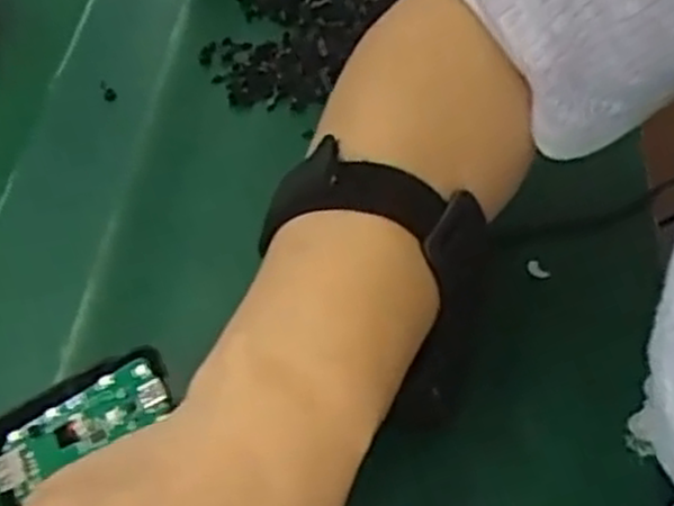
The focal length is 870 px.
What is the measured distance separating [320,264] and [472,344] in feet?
0.458

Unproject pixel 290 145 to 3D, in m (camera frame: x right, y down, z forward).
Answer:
(-0.023, -0.052, 0.430)

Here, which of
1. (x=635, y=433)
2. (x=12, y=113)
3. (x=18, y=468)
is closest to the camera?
(x=18, y=468)

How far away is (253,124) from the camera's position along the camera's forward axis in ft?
1.439

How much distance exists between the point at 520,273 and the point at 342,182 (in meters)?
0.146

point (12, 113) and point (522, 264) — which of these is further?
point (12, 113)

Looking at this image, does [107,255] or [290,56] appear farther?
[290,56]

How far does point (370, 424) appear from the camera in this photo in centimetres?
24.8

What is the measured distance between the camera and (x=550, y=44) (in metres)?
0.294

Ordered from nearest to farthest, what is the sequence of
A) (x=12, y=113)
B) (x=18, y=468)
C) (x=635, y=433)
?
(x=18, y=468)
(x=635, y=433)
(x=12, y=113)

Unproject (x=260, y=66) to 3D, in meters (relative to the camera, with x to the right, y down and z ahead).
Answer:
(-0.040, -0.095, 0.454)

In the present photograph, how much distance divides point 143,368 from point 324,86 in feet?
0.693

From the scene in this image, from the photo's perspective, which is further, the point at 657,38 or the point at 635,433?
the point at 635,433

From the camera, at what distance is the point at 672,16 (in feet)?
0.915

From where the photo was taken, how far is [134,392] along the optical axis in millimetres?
287

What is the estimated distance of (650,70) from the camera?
30.1 centimetres

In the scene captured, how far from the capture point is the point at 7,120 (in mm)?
448

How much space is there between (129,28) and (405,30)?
0.704 feet

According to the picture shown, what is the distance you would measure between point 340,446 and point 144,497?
0.187ft

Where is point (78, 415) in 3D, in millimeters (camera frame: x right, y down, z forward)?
(-89, 56, 288)

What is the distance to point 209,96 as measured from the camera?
44.5 centimetres

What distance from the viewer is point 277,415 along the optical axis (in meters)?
0.234
